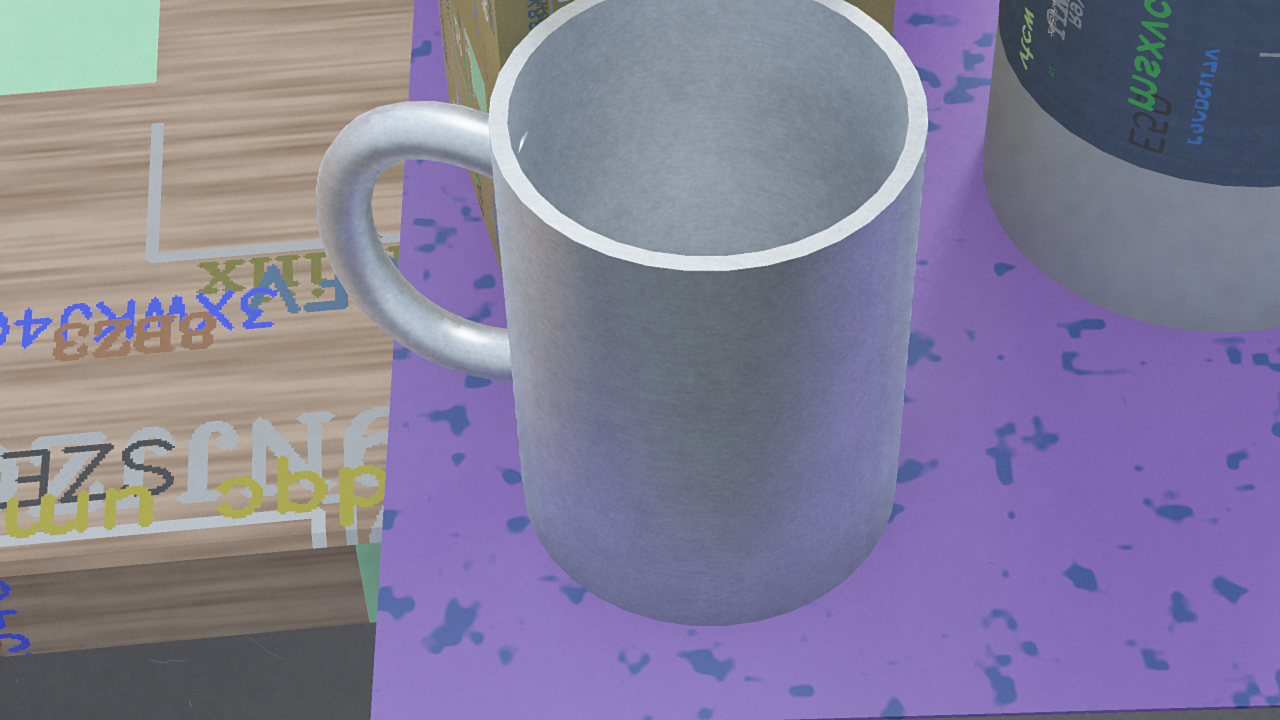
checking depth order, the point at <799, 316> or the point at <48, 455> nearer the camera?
The point at <799, 316>
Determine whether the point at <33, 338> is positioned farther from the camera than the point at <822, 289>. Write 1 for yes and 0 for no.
1
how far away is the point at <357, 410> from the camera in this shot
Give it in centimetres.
About 47.6 cm
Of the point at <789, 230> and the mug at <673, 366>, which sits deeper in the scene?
The point at <789, 230>
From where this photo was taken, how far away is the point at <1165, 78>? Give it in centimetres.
About 43.9 cm
